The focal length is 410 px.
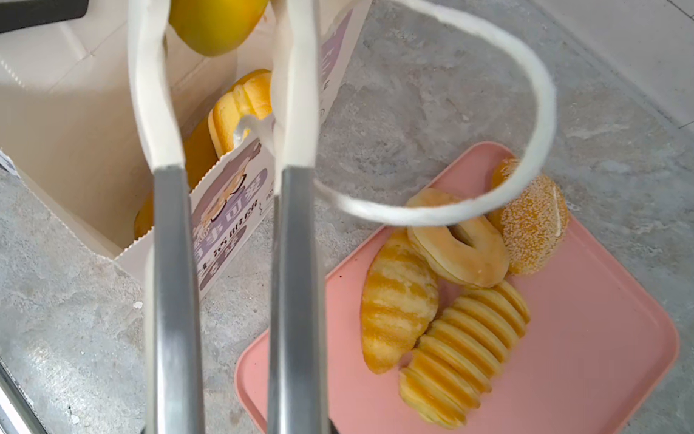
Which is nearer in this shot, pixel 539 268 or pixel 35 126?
pixel 35 126

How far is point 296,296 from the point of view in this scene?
68 millimetres

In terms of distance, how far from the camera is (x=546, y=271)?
0.50m

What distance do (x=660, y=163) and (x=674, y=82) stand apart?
0.305 feet

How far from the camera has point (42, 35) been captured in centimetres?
17.1

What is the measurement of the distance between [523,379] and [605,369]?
8.4 centimetres

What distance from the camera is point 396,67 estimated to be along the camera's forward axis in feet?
1.70

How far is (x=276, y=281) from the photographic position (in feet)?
0.22

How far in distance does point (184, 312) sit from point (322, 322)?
0.02 meters

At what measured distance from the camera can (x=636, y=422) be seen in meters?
0.49

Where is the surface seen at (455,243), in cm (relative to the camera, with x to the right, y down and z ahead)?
(9.0, 2.3, 41.0)

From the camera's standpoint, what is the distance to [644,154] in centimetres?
57.2

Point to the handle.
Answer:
(543,99)

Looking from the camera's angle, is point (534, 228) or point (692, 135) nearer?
point (534, 228)

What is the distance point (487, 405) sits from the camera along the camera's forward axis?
1.456ft

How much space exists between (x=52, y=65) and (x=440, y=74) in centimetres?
43.8

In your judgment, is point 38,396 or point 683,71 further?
point 683,71

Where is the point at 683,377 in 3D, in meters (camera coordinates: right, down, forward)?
(0.317, 0.147, 0.513)
